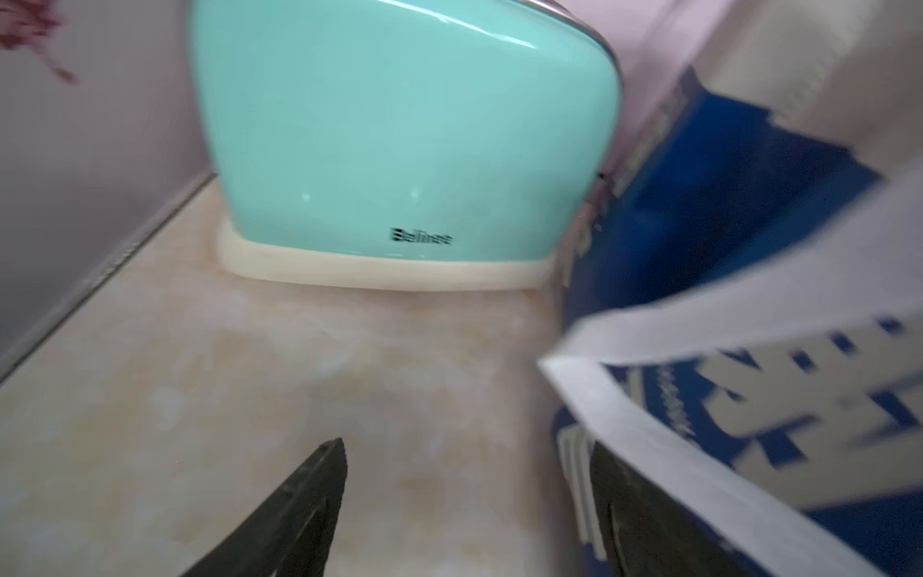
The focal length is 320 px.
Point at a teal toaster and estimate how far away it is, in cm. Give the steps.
Pixel: (411, 129)
Endpoints: (209, 145), (609, 145)
Apparent size = 609 − 209 = 400 px
Real size ≈ 23.0 cm
Distance from the camera = focal length × real size ÷ apparent size = 320 × 23.0 ÷ 400 = 18.4 cm
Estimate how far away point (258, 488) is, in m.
0.166
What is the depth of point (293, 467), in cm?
17.6
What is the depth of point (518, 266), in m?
0.262
